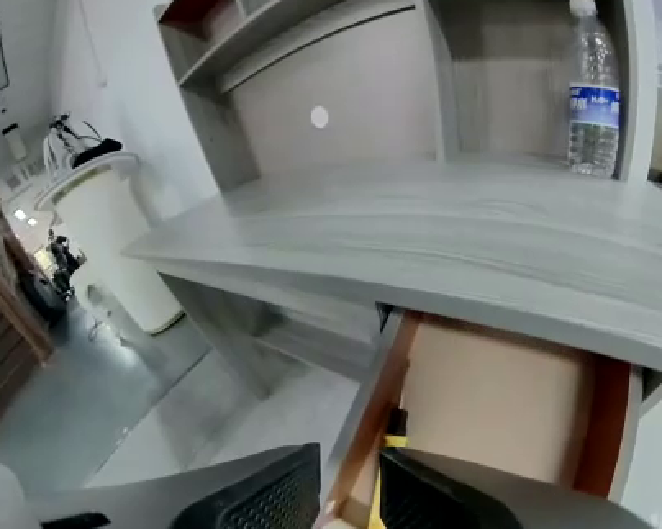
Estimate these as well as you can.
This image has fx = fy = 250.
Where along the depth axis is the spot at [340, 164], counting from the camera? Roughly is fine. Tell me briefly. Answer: The estimated depth of the spot at [340, 164] from the camera is 55 centimeters.
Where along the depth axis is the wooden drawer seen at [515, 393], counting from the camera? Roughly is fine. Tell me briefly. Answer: The estimated depth of the wooden drawer seen at [515, 393] from the camera is 15 centimeters.
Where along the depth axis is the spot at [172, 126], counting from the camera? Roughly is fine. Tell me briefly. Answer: The estimated depth of the spot at [172, 126] from the camera is 88 centimeters.
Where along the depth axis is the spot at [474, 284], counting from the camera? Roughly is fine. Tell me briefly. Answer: The estimated depth of the spot at [474, 284] from the camera is 9 centimeters.
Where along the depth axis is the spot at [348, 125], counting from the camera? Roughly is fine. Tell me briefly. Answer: The estimated depth of the spot at [348, 125] from the camera is 54 centimeters.
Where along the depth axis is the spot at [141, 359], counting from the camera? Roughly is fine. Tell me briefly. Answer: The estimated depth of the spot at [141, 359] from the camera is 85 centimeters.
